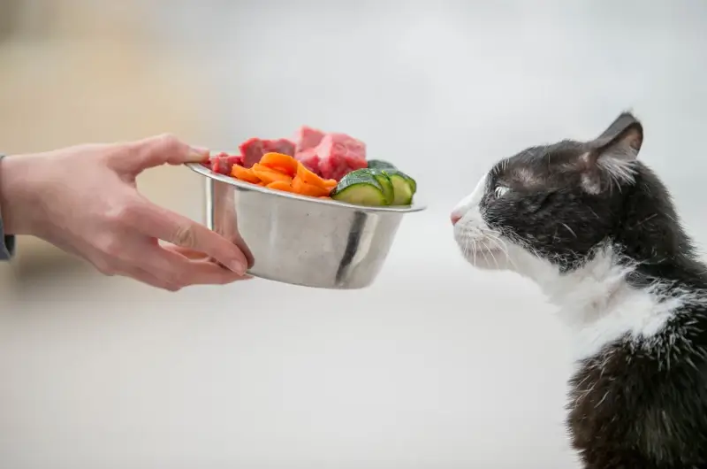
**What's the grasp width for the cucumber slice seen at (360, 189) (mm)? Roughly is fine. Format: JSON**
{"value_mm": 28}

**If I'm looking through this camera, how far away is the red meat cube seen at (263, 148) (mm)? Roughly is fine. Format: JSON**
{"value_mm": 673}

**How far is the stainless steel bowl seen at (302, 233) located from the cucumber slice seen at (360, 189) (mm)? Roughly is fine. Format: JSON**
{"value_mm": 41}

**what depth is the cucumber slice seen at (360, 189) at
Measure in mm. Roughly is fine. Format: JSON**
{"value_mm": 607}

